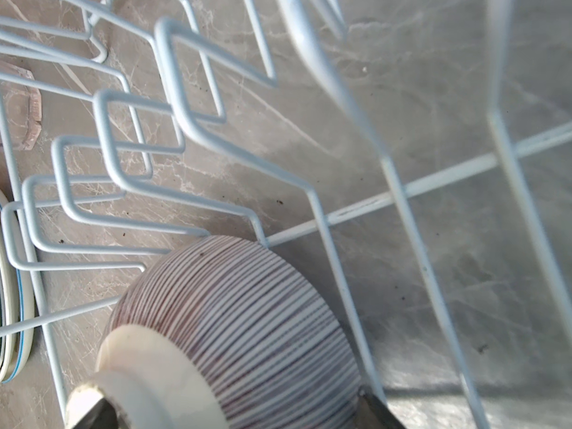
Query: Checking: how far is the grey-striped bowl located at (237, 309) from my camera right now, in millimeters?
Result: 92 mm
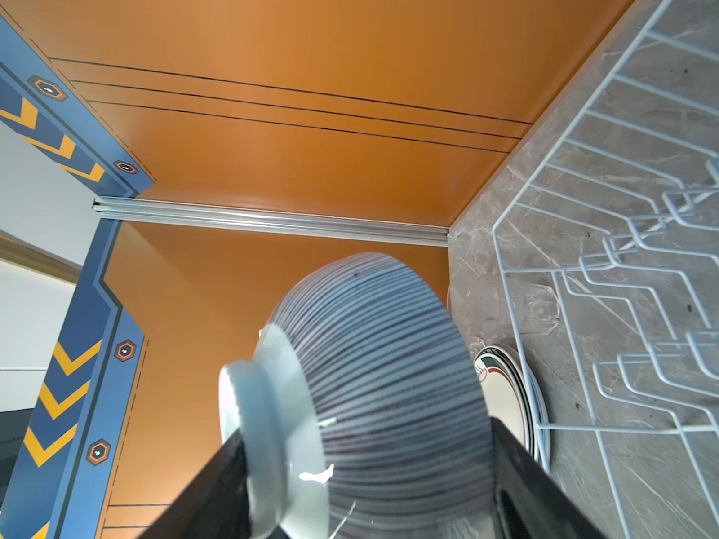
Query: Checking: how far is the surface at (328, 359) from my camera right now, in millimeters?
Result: 88 mm
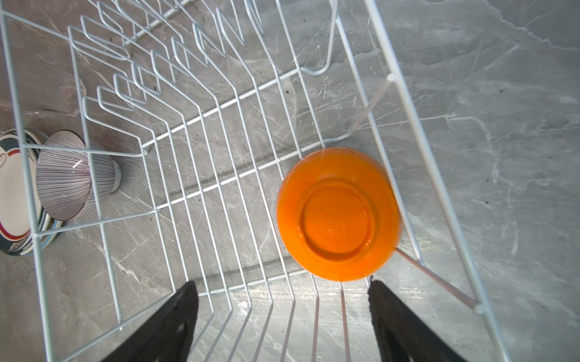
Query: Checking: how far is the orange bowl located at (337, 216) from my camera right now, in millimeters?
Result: 145 mm
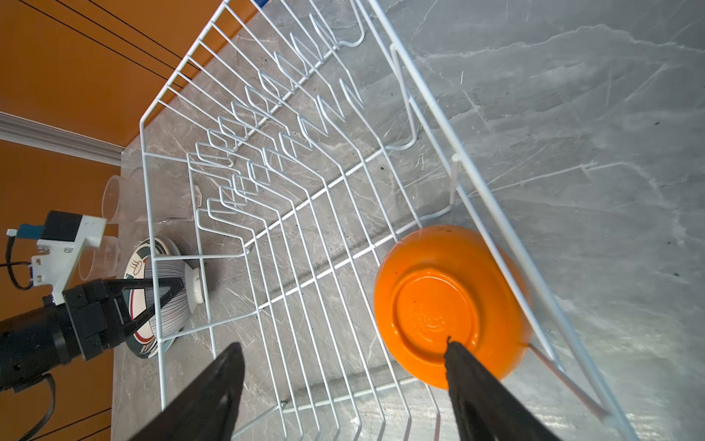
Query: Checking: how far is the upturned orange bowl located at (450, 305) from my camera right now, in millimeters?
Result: 150 mm
